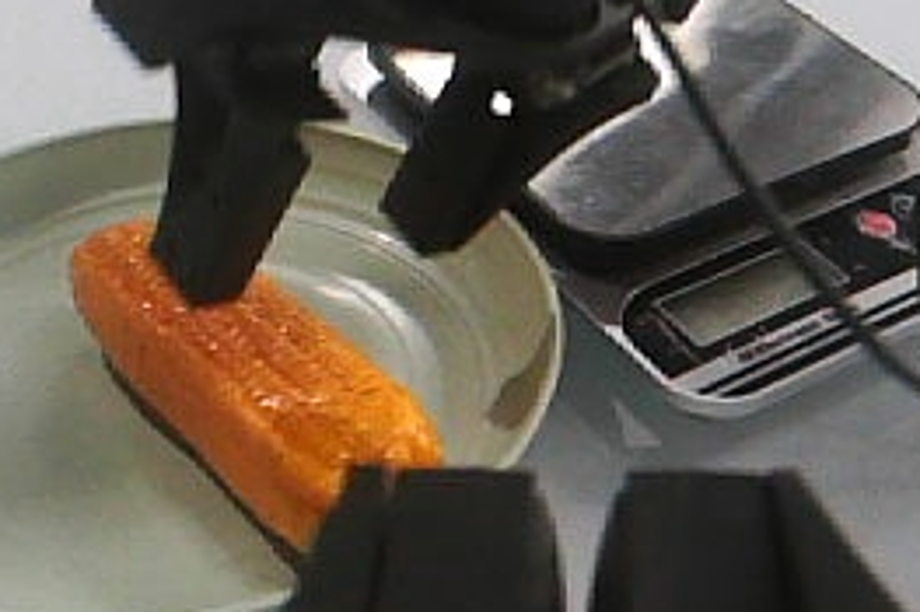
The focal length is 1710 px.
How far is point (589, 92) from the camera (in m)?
0.39
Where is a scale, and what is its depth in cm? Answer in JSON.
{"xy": [652, 239], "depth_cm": 47.3}
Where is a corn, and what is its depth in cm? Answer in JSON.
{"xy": [253, 379], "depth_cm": 40.6}
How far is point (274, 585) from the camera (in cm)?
40.2
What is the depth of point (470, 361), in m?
0.46
